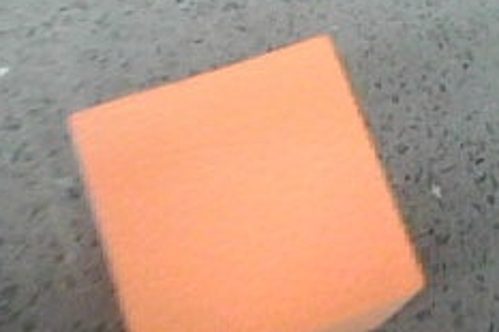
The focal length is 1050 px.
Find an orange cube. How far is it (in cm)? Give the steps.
Pixel: (255, 245)
Edge pixels: (111, 266), (384, 179)
Apparent size = √((384 − 111)² + (266 − 179)²) = 287 px
Physical size ≈ 5.9 cm
Depth = focal length × physical size / apparent size = 1050 × 5.9 / 287 = 21.6 cm
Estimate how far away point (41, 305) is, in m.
0.27
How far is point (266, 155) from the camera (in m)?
0.22
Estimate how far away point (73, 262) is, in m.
0.27
